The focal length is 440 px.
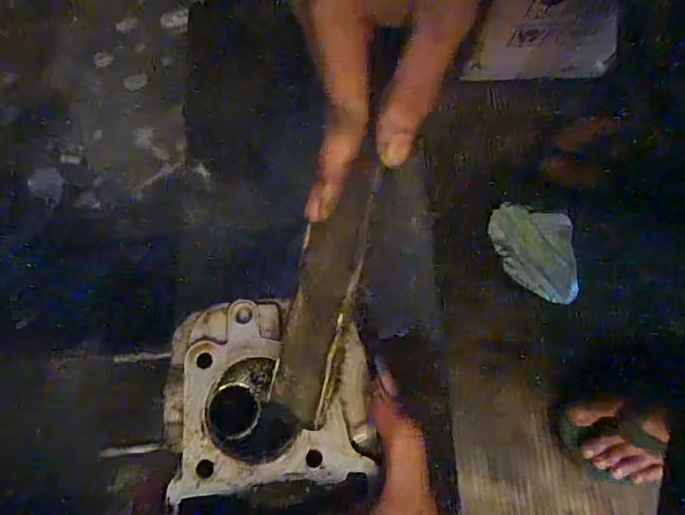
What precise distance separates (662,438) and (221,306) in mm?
503

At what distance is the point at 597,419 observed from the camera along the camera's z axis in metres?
0.503

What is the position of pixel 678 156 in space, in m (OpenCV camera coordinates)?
(0.359, -0.108, 0.476)

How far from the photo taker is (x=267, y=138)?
36.9 centimetres

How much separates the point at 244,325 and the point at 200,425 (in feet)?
0.168

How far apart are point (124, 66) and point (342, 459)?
0.976 ft

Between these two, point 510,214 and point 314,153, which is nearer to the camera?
point 314,153

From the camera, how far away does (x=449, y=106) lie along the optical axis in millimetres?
491

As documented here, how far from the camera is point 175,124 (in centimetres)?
34.4

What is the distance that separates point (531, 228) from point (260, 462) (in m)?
0.457

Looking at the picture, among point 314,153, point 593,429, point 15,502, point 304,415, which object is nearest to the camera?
point 304,415

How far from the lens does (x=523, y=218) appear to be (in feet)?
1.809

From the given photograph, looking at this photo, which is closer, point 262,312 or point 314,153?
point 262,312

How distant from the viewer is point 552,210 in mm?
541

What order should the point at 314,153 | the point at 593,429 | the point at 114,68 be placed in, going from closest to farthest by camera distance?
the point at 114,68, the point at 314,153, the point at 593,429

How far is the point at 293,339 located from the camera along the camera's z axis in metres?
0.210

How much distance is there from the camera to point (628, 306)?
1.703 feet

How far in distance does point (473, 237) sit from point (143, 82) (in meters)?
0.410

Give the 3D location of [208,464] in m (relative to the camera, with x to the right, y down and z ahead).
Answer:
(-0.063, 0.098, 0.211)

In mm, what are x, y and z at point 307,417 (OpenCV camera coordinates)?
(-16, 72, 201)

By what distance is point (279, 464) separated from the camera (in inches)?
8.29

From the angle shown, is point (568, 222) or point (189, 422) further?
point (568, 222)

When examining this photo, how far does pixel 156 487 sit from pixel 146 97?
27.5 cm
